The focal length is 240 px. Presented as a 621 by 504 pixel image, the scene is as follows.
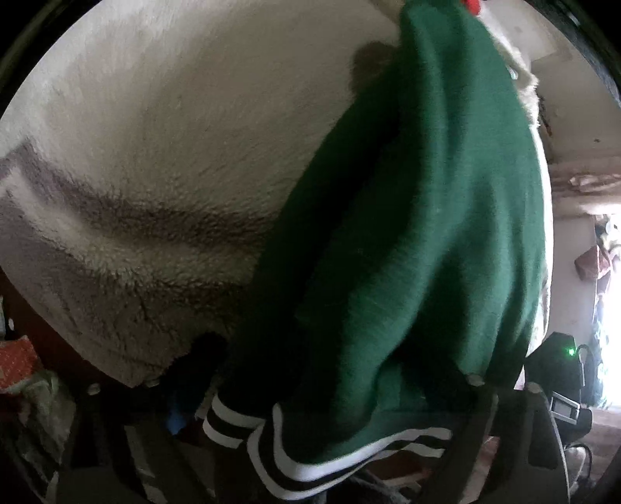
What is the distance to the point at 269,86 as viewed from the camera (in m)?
0.089

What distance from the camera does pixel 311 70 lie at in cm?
9.3

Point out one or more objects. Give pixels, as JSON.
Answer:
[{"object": "green garment", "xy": [419, 240]}, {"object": "red box", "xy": [15, 360]}, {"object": "black-and-white striped hem", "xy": [309, 468]}, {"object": "green light", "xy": [571, 352]}]

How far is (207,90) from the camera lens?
0.268 feet

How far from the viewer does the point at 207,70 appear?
3.13 inches
